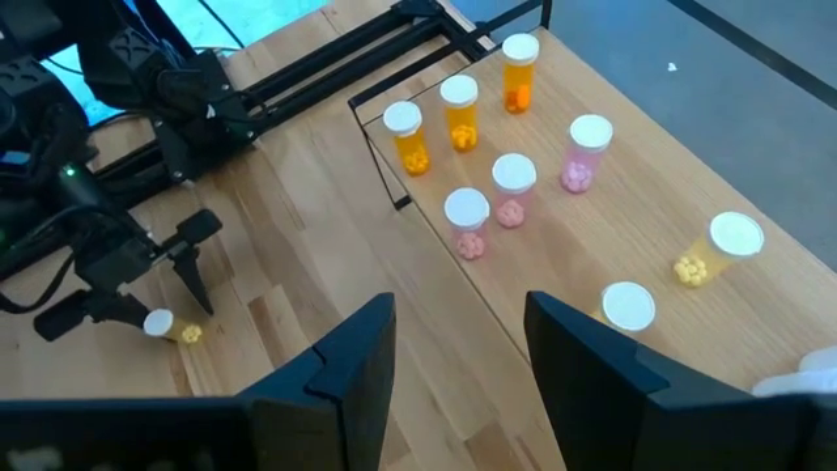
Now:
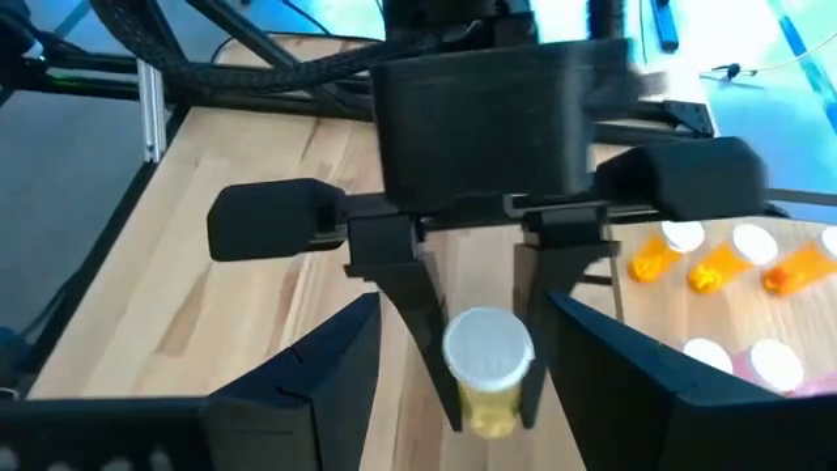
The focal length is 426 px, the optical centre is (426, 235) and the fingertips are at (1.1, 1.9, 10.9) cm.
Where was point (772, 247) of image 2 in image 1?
[474, 83]
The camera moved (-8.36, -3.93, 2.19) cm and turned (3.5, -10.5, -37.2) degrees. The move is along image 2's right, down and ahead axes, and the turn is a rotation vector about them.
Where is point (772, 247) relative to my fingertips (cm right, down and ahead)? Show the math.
In image 1: (474, 83)
Lens distortion: small
Corrected for the turn = (474, 83) rotated by (-3.5, 10.5, 37.2) degrees = (628, 189)
Shift in x = 628 - 772 = -144 px
Pixels from centre = 628 - 426 = 202 px
Depth = (focal length * move right - pixels from centre * move ahead) / shift = (426 * (-8.36) - 202 * 2.19) / (-144) = (-3561.36 - 442.38) / (-144) = -4003.74 / (-144) = 27.8 cm
Right of the camera ~ 22.9 cm
Down from the camera ~ 0.8 cm
Offset = (right, down, depth) - fingertips = (22.9, 0.8, 27.8) - (1.1, 1.9, 10.9) = (21.8, -1.1, 16.9) cm
Between the fingers? no
